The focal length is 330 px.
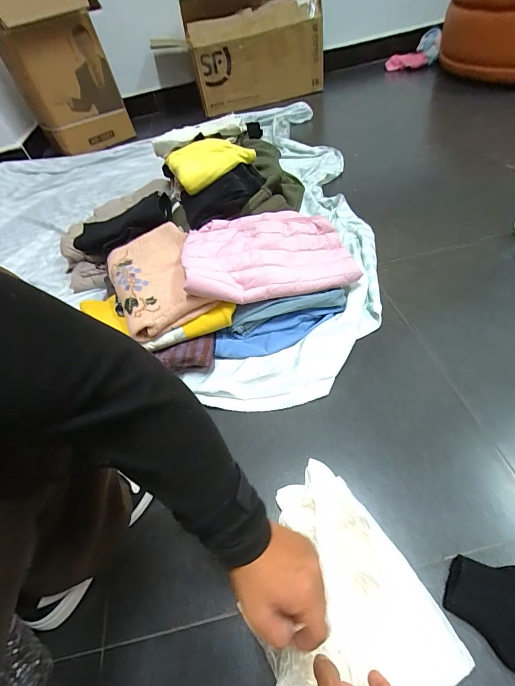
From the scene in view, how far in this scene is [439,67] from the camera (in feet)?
6.95

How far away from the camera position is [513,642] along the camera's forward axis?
14.64 inches

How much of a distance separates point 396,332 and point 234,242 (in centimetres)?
39.2

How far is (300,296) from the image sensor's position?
693 millimetres

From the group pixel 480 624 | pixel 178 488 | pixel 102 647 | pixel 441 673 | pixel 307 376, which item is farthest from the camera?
pixel 307 376

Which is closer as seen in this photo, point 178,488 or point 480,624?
point 178,488

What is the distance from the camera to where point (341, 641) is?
0.36 m

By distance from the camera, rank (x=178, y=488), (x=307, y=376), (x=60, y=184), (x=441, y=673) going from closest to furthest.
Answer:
(x=178, y=488) < (x=441, y=673) < (x=307, y=376) < (x=60, y=184)

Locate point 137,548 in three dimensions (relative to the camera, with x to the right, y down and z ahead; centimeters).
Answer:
(-18.0, 30.9, 50.2)

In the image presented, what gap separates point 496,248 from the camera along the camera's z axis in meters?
0.85

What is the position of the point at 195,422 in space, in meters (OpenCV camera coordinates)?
(-0.051, 0.066, 0.277)

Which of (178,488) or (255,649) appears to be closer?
(178,488)

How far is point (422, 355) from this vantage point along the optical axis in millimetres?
653

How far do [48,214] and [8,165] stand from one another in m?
0.70

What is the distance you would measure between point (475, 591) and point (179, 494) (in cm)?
38.0

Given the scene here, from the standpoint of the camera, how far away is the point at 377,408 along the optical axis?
1.889 ft

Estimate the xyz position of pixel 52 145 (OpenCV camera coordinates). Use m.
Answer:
(-1.142, -1.104, 1.865)

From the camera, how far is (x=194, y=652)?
0.41 metres

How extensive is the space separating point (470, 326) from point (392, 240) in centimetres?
36.6

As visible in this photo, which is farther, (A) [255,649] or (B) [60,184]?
(B) [60,184]

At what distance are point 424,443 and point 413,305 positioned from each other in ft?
1.12

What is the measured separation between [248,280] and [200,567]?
0.50 metres

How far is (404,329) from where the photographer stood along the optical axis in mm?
702
